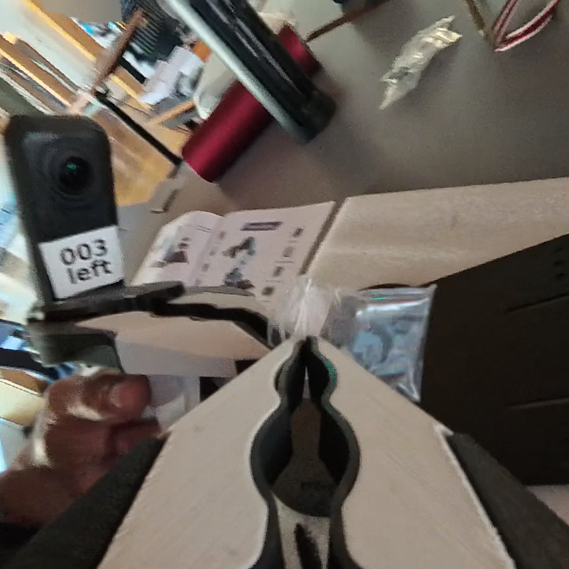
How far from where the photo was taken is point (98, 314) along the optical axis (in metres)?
0.23

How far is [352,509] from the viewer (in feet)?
0.24

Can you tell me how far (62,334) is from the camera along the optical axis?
0.625 feet

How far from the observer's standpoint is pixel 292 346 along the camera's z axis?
0.13 m

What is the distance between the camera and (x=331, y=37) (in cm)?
69.3

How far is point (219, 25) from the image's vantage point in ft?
1.66

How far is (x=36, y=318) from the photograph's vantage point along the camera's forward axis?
234 millimetres

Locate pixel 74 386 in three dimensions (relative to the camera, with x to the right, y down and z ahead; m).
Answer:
(-0.102, 0.053, 0.237)

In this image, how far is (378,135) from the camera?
47.1 cm

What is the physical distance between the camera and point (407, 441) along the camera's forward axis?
0.290 feet
